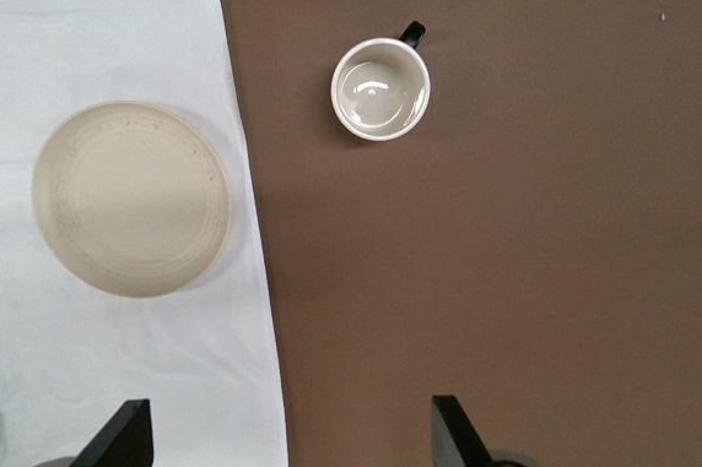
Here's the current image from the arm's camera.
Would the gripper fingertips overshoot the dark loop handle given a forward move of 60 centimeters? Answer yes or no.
Yes.
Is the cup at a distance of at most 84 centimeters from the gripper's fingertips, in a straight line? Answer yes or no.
Yes.
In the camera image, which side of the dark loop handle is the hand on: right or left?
Left.
